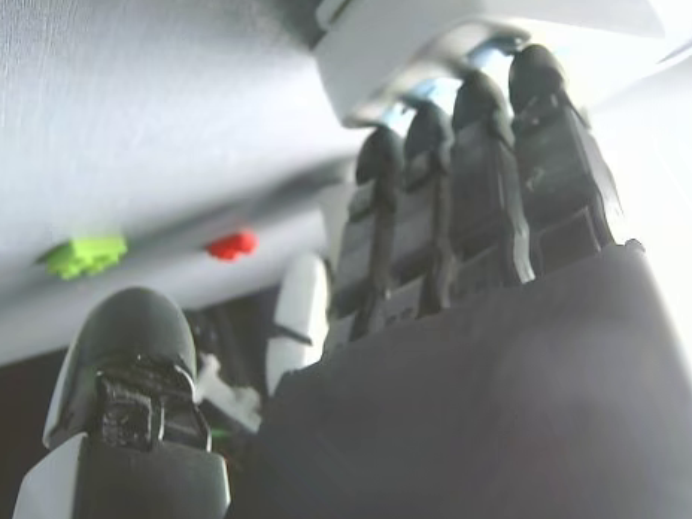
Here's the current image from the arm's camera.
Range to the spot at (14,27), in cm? Approximately 10.5cm
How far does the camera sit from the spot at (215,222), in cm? Approximately 33.6cm
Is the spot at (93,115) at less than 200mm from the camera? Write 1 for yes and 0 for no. 1
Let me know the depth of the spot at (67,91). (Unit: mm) Approximately 134mm
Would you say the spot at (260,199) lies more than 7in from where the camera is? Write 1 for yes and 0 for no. 1
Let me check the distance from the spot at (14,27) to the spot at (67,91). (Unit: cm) Approximately 3.0cm
